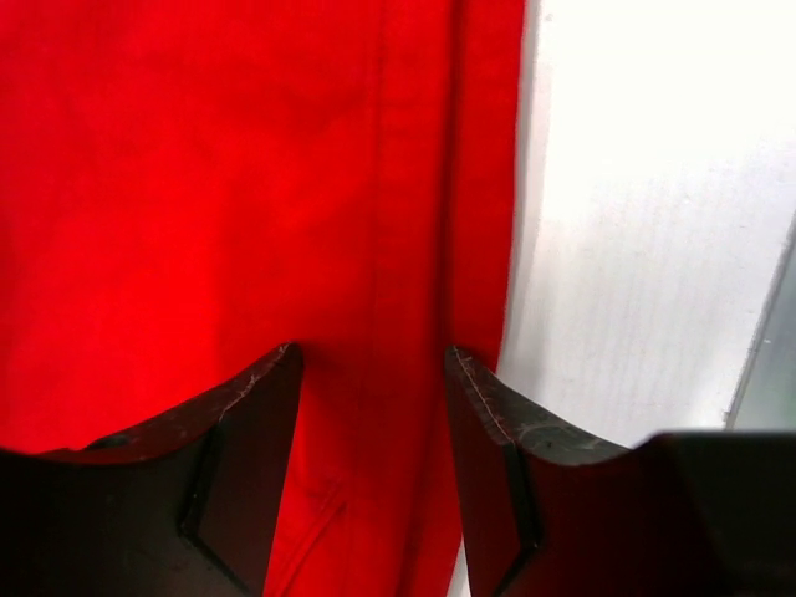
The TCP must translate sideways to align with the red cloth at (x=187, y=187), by 5.7 centimetres to the left.
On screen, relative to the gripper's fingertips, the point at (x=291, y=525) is lower.
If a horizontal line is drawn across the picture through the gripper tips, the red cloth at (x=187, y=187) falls above it.
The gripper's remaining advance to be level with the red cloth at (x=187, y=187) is 4.1 centimetres.
